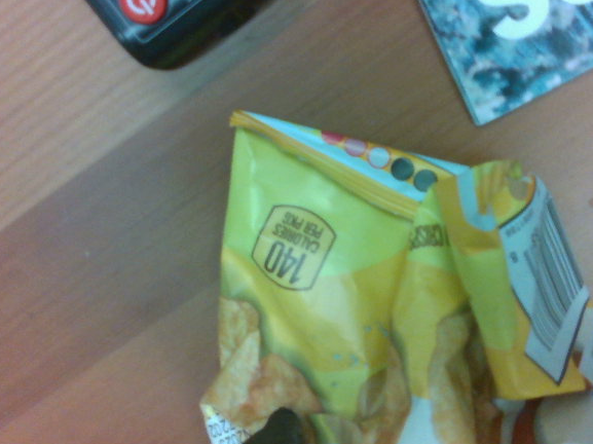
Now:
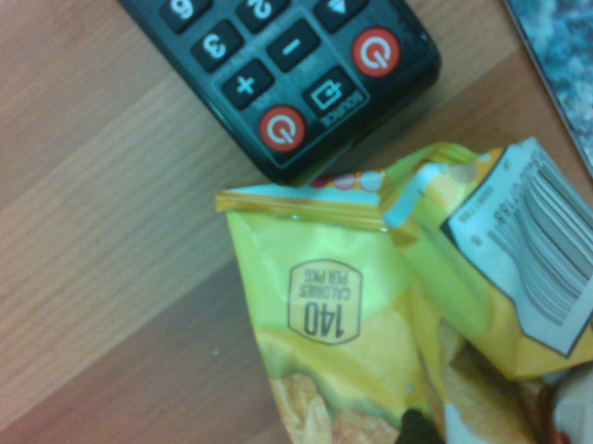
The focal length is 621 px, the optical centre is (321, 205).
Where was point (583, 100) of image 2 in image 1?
[446, 0]
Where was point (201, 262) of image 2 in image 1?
[72, 157]
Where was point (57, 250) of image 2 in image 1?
out of view
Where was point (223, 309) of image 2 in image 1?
[95, 208]
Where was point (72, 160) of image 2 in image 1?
out of view
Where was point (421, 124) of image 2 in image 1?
[295, 21]
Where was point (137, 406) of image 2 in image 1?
[4, 309]
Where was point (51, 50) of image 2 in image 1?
out of view
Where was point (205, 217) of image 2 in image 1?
[75, 109]
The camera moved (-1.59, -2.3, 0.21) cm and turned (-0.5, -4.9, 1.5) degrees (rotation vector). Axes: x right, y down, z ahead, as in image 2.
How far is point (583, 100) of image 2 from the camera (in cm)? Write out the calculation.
In image 1: (446, 0)
Lens distortion: small
Without the rotation = (446, 0) rotated by (0.5, 4.9, -1.5) degrees = (497, -14)
Disparity in y = -14 - 100 = -114 px
Pixels from centre = -14 - 205 = -219 px
Depth = (focal length * move down - pixels from centre * move ahead) / disparity = (621 * (-2.3) - (-219) * 0.21) / (-114) = (-1428.3 - (-45.99)) / (-114) = -1382.31 / (-114) = 12.1 cm
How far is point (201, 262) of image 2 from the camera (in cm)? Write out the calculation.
In image 1: (72, 157)
Lens distortion: small
Without the rotation = (72, 157) rotated by (0.5, 4.9, -1.5) degrees = (130, 159)
Disparity in y = 159 - 262 = -103 px
Pixels from centre = 159 - 205 = -46 px
Depth = (focal length * move down - pixels from centre * move ahead) / disparity = (621 * (-2.3) - (-46) * 0.21) / (-103) = (-1428.3 - (-9.66)) / (-103) = -1418.64 / (-103) = 13.8 cm
